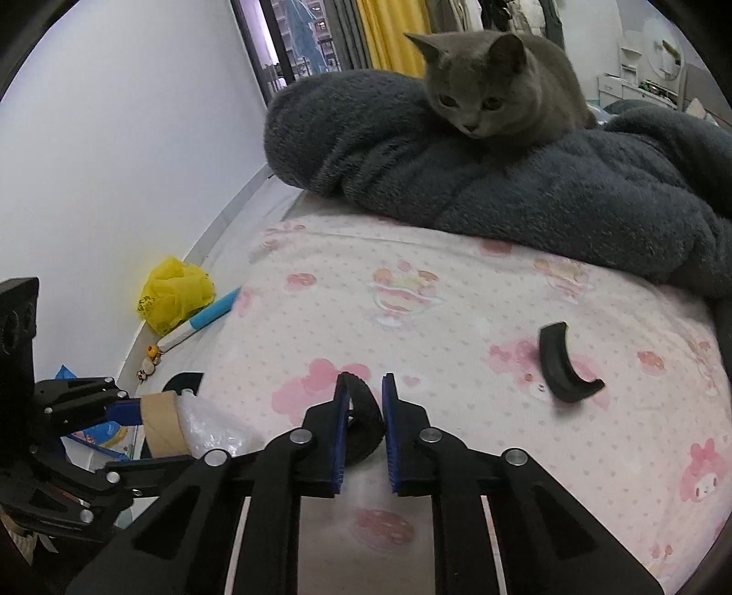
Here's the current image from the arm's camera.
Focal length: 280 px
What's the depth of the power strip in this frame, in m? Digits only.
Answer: No power strip in view.
Locate a dark grey blanket and estimate the distance from the camera (m).
Answer: (549, 183), 0.177 m
Does the camera see the grey cat from a shorter distance than the surface at (255, 258)?
Answer: Yes.
How far is the yellow bag from where the picture was taken, in m? Digits only.
Answer: 0.855
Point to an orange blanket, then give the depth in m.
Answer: Not found.
